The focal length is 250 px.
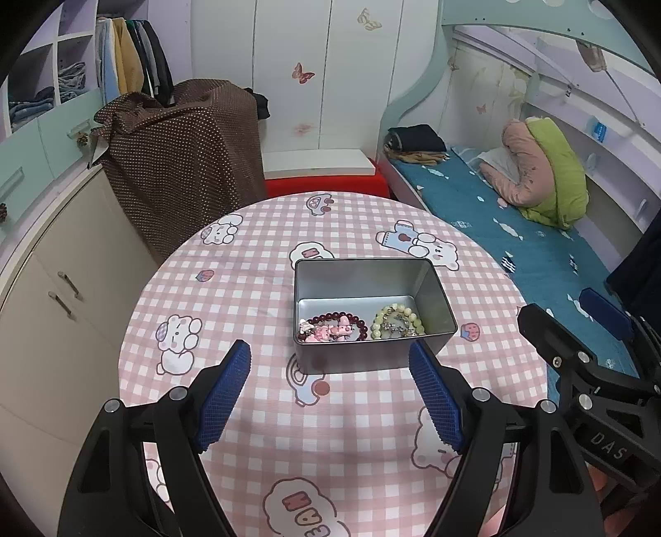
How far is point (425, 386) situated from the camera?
9.4 centimetres

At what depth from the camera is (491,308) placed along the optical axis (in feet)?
1.018

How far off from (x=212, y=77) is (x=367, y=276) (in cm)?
150.7

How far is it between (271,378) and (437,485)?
201mm

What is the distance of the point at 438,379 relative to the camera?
0.083 meters

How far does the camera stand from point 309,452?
192 mm

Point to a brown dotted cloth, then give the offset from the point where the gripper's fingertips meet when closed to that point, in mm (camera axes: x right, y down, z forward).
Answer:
(186, 165), offset (-469, -395, 538)

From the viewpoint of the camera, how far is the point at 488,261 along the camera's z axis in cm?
37.6

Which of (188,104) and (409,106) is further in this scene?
(409,106)

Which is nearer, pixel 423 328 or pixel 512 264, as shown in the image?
pixel 423 328

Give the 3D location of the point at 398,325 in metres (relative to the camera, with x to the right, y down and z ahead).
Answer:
(0.074, 0.054, 0.277)

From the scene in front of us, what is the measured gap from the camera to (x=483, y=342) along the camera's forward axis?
0.274 meters

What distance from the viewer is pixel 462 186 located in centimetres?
118.7

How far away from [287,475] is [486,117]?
6.971 feet

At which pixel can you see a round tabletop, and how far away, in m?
(231, 298), 0.303 m

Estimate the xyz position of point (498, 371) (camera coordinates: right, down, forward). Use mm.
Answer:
(202, 114, 246)

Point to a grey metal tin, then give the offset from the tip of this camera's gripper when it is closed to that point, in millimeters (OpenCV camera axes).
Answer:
(372,313), offset (47, 8, 166)

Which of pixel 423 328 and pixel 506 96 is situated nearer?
pixel 423 328

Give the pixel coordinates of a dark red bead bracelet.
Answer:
[351,320]

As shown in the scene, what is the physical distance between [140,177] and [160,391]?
32.43 inches

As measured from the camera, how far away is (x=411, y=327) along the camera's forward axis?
0.282 m

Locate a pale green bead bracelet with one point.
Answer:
[396, 322]
